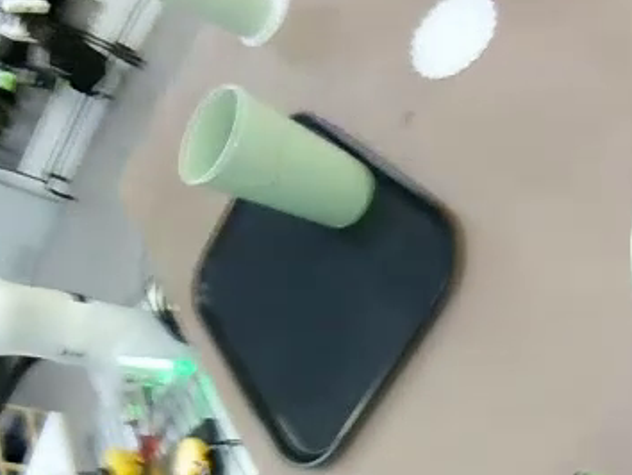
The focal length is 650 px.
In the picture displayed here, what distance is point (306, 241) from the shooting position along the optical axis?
648 mm

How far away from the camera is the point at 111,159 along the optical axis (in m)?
3.83

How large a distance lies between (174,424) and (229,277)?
40.4cm

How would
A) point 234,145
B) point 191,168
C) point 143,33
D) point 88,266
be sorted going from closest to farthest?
point 234,145 < point 191,168 < point 88,266 < point 143,33

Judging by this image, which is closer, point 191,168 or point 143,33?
point 191,168

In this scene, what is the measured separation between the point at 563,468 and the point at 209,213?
1.872ft

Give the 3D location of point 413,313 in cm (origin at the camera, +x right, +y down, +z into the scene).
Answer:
(7.7, 6.0, 50.7)

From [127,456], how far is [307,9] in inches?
28.52

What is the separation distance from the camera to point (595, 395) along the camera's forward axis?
37.7 cm

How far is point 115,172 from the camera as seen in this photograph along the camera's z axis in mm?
3703

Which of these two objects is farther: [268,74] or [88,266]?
[88,266]

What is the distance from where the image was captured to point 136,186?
1061 mm

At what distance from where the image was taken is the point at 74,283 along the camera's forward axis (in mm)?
3729

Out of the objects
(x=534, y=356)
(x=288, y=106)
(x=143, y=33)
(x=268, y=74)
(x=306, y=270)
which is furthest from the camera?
(x=143, y=33)

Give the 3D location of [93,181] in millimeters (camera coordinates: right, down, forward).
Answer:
(-1412, -377, 3963)

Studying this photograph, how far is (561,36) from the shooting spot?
48.9 centimetres

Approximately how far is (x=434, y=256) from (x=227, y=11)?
50.7 centimetres

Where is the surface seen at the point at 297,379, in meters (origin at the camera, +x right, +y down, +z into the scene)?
(-0.018, 0.131, 0.593)

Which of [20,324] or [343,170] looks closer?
[343,170]

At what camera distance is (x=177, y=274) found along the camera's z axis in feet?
2.77

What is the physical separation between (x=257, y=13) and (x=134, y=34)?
3575 mm

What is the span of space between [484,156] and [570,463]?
0.25 metres

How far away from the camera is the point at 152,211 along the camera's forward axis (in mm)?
969
